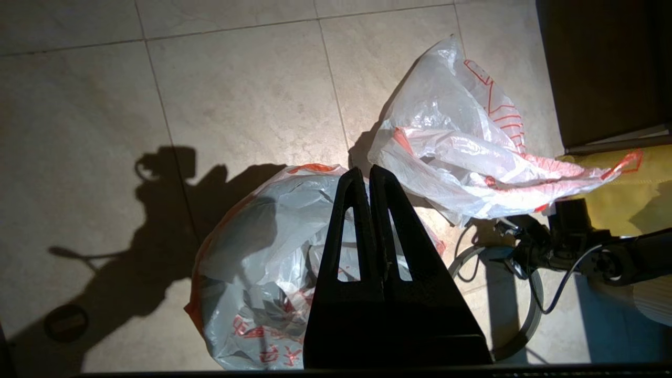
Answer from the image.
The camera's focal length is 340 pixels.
Which lies at the greater depth: point 387,20 or the new bag at 472,152?

Point 387,20.

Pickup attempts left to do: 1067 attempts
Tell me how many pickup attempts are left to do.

1067 attempts

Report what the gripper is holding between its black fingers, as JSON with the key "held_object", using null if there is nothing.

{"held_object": null}

What is the depth value of point 106,97? A rough figure will do. Write numbers in words.

Fifty-five centimetres.

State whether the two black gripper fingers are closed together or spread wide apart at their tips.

Closed together

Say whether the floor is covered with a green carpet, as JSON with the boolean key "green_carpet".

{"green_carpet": false}

Find which of point 329,29 and point 630,314 lies farther from the camera.

Point 630,314.

i need the depth for point 179,123
A rough figure will do. Write numbers in words.

Fifty-eight centimetres.

